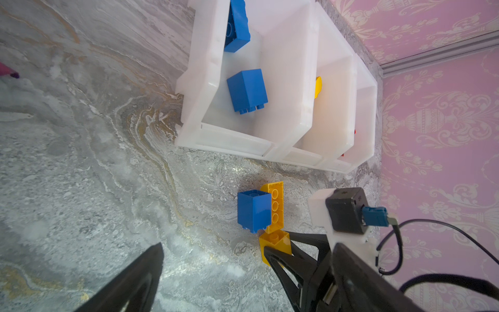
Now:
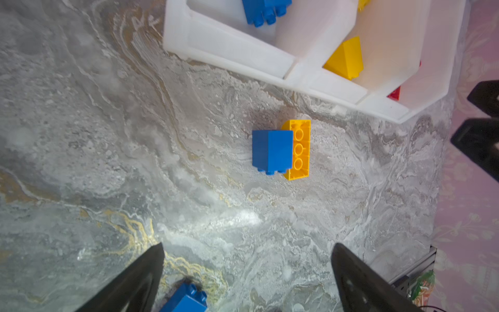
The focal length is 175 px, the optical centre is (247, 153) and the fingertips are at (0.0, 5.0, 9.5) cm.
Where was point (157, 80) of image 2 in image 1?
[163, 162]
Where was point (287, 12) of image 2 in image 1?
[264, 107]
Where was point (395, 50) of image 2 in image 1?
[338, 130]
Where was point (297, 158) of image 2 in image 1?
[274, 213]
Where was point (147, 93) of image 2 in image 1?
[153, 174]
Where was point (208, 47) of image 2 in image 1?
[210, 143]
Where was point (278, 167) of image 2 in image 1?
[261, 225]
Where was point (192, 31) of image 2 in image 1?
[201, 136]
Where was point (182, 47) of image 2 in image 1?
[191, 145]
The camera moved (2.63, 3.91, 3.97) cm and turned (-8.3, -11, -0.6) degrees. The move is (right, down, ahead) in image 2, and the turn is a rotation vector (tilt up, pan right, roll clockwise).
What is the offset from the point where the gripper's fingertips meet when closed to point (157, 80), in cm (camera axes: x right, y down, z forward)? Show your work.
In image 1: (163, 162)
Lens distortion: small, but non-square pixels can throw off triangulation
Estimated depth ~ 14.7 cm
Right of the camera ~ -7.6 cm
Down from the camera ~ -5.8 cm
From the fingertips = (right, down, depth) - fingertips = (-7.6, -5.8, 14.7) - (0.0, 5.0, 9.5) = (-7.6, -10.8, 5.2) cm
Between the fingers? no
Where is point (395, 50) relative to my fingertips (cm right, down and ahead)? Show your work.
In image 1: (338, 130)
Lens distortion: small, but non-square pixels can throw off triangulation
Estimated depth ~ 19.7 cm
Right of the camera ~ 16.7 cm
Down from the camera ~ -10.8 cm
From the fingertips = (right, down, depth) - fingertips = (16.7, -10.8, 19.7) - (0.0, 5.0, 9.5) = (16.7, -15.8, 10.2) cm
Between the fingers? no
